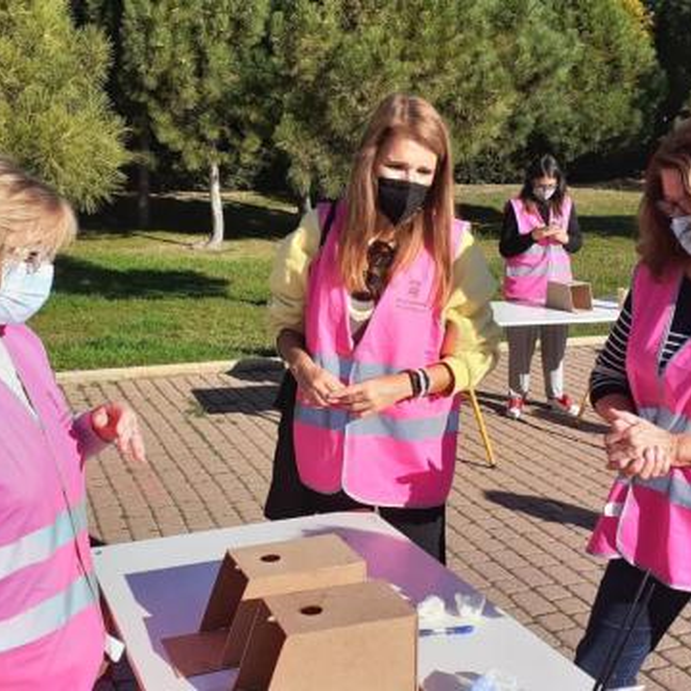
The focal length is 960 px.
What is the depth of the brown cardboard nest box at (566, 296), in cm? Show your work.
Edge pixels: (545, 297), (592, 295)
True size ≈ 33.2 cm
Size in pixels = √((592 - 545)² + (297 - 295)²) = 47 px
Distance = focal length · true size / size in pixels = 960 · 33.2 / 47 = 678.1 cm
